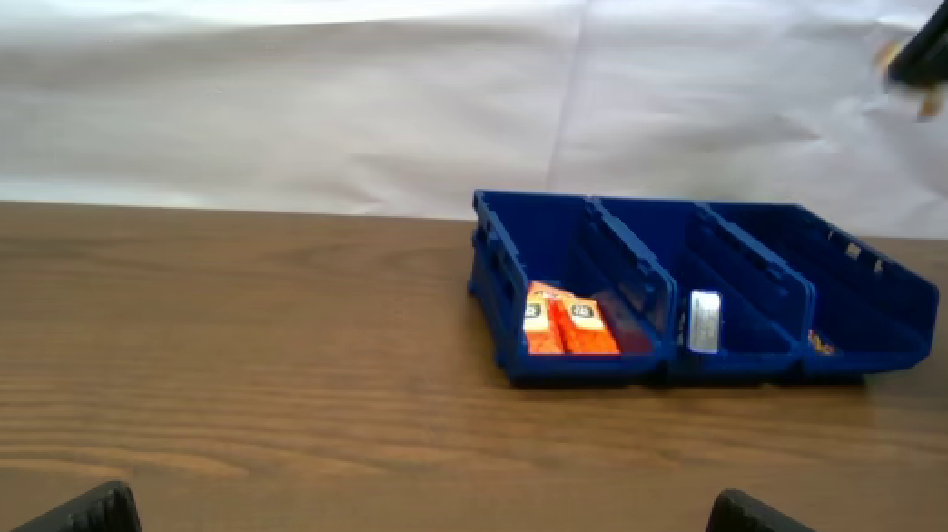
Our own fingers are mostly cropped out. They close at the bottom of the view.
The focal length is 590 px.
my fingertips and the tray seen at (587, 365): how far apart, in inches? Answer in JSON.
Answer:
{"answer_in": 11.8}
